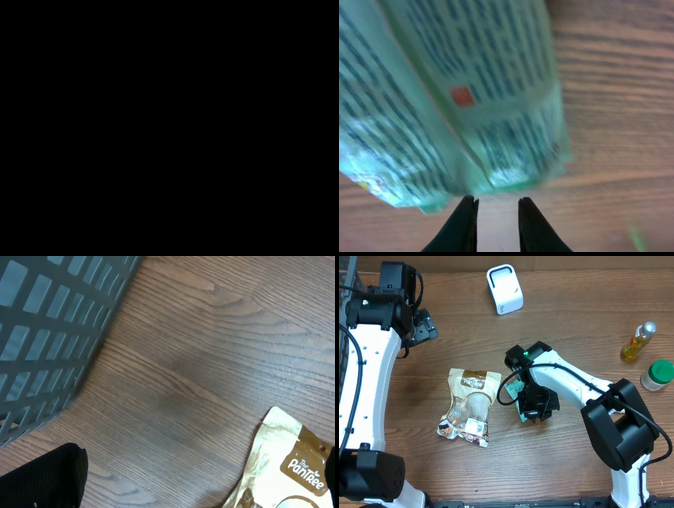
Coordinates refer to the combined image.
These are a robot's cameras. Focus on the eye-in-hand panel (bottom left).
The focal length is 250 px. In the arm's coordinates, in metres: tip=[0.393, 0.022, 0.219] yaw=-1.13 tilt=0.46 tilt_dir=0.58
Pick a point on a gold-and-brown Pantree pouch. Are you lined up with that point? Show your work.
Gold-and-brown Pantree pouch: at (292, 470)
Where the gripper would land: (213, 397)
Offset right in the image ≈ 0.097 m
Offset up in the image ≈ -0.082 m
Image right, in the arm's axes = (cos(yaw), sin(yaw)) = (cos(-1.13), sin(-1.13)) = (0.427, -0.904)
Image up, in the arm's axes = (-sin(yaw), cos(yaw)) = (0.904, 0.427)
Move = offset right × image right + offset up × image up = 0.097 × (0.427, -0.904) + (-0.082) × (0.904, 0.427) = (-0.033, -0.123) m
Target = tip + move = (0.393, 0.022) + (-0.033, -0.123) = (0.360, -0.101) m
Distance to move = √((-0.033)² + (-0.123)²) = 0.127 m
Lined up (within 0.02 m)? 0.127 ≥ 0.02, so no
